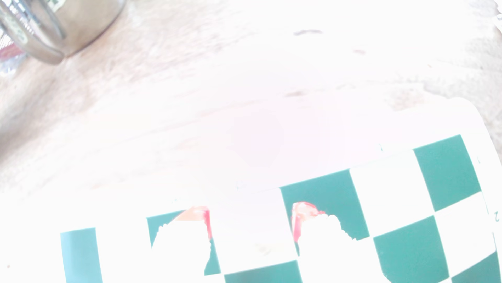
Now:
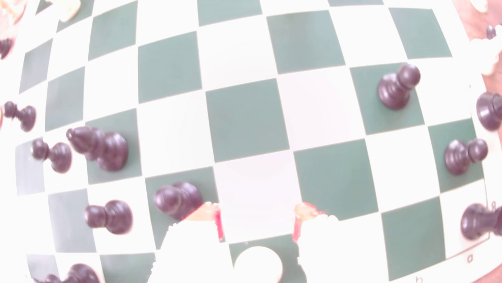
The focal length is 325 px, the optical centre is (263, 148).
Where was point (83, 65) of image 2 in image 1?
out of view
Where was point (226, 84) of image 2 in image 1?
out of view
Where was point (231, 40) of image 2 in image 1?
out of view
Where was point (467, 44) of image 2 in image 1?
out of view
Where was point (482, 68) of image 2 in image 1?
out of view
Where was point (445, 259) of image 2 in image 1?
out of view
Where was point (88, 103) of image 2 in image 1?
out of view
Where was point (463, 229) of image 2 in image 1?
out of view
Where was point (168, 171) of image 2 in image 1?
out of view
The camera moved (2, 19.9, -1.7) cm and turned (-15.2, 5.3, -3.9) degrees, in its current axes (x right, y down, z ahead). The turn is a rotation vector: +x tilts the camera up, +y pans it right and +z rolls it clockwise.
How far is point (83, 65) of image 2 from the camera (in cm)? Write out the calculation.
Match in image 1: out of view, so can't triangulate
Estimated depth ~ 17.6 cm
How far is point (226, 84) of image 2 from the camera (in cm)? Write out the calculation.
Match in image 1: out of view, so can't triangulate
Estimated depth ~ 17.0 cm
